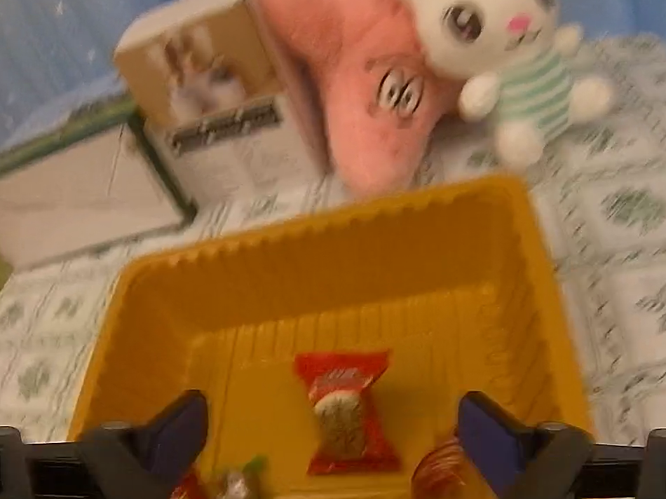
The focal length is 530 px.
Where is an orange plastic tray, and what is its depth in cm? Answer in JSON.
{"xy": [442, 278], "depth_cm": 32.1}
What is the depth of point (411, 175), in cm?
38.8
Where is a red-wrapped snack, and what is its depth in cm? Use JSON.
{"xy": [352, 443], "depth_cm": 26.0}
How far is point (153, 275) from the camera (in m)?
0.349
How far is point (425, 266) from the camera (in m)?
0.318
